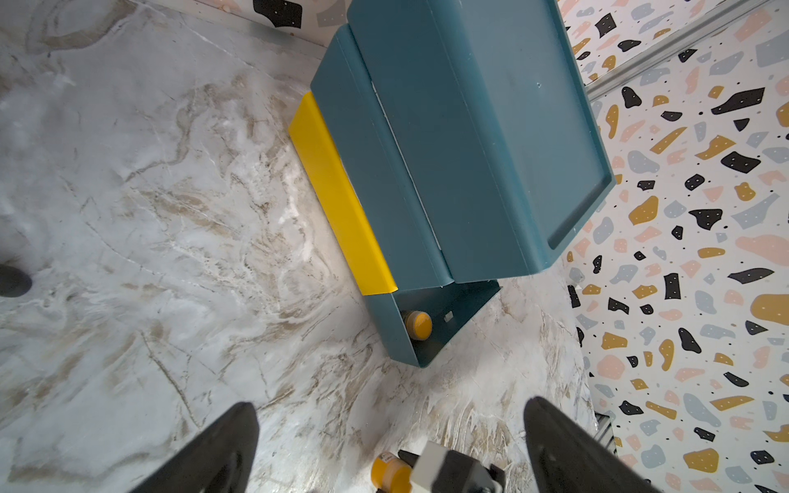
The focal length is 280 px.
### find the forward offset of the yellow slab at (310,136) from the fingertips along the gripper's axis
24.1 cm

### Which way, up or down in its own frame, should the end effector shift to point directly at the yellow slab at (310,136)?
up

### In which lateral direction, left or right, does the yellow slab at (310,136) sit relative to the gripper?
left

